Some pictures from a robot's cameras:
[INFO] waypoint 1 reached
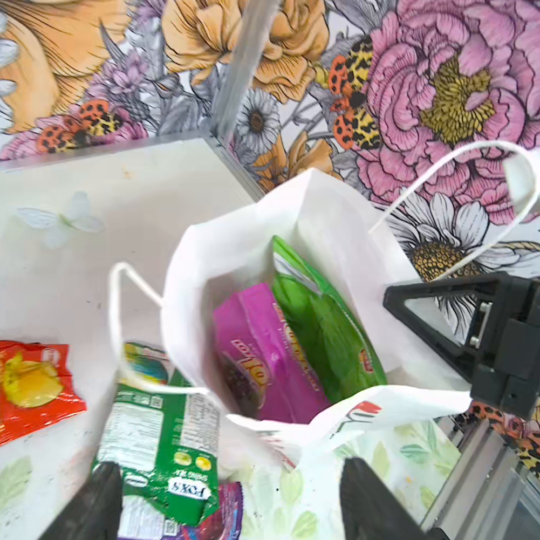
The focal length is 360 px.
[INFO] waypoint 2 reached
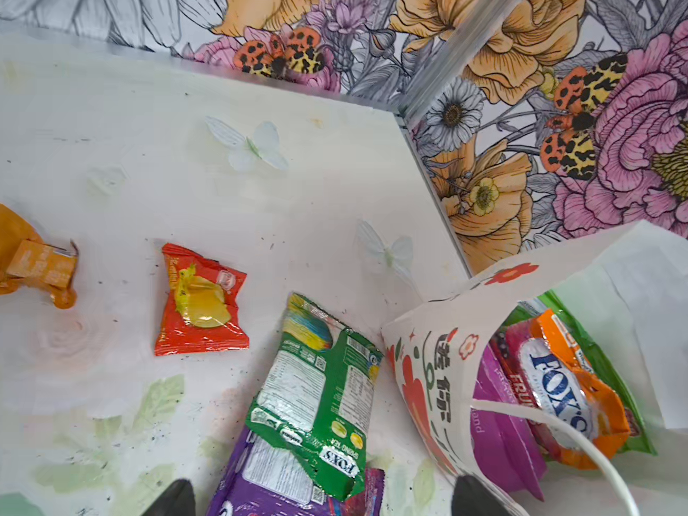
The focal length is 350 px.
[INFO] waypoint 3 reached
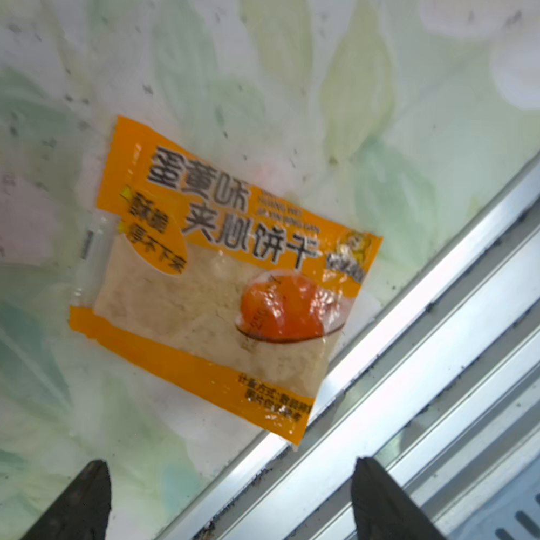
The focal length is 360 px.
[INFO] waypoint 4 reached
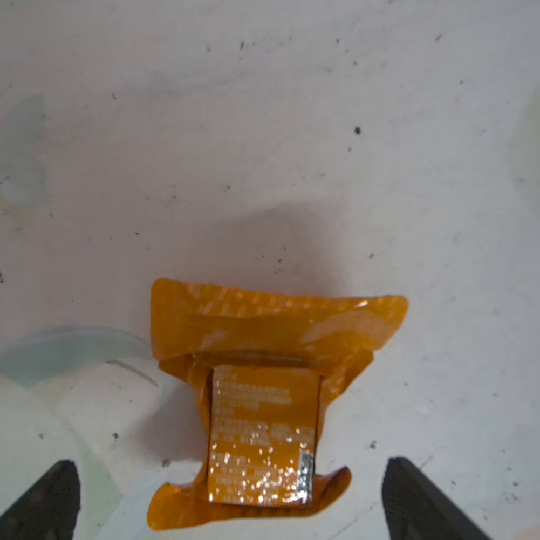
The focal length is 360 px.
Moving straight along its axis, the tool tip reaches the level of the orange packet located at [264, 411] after 0.5 inches.
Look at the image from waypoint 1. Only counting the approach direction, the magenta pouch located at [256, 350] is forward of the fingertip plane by 8.0 inches.
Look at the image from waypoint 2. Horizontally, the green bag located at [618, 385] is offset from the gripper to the right.
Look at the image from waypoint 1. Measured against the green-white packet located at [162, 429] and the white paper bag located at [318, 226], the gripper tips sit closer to the white paper bag.
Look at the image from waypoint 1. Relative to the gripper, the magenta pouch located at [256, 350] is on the right.
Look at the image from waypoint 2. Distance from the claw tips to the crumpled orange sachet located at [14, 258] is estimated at 12.8 inches.
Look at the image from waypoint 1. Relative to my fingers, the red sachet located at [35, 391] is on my left.
